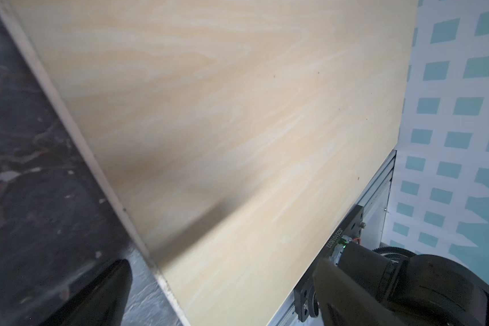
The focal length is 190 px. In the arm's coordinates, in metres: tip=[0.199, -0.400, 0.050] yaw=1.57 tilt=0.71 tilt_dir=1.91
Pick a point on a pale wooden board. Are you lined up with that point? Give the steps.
Pale wooden board: pixel (228, 106)
Where the gripper would land if lowered straight down: (193, 244)
Gap right in the image ≈ 0.022 m
Gap up in the image ≈ 0.074 m
Image right, in the arm's axes = (cos(yaw), sin(yaw)) = (cos(1.57), sin(1.57)) = (0.001, 1.000)
Image up, in the arm's axes = (-sin(yaw), cos(yaw)) = (-1.000, 0.001)
Move = gap right × image right + gap up × image up = 0.022 × (0.001, 1.000) + 0.074 × (-1.000, 0.001) = (-0.074, 0.022) m
New position = tip + move = (0.199, -0.400) + (-0.074, 0.022) = (0.125, -0.378) m
Length of the move = √((-0.074)² + 0.022²) = 0.077 m
Lined up (within 0.02 m)? 0.077 ≥ 0.02, so no
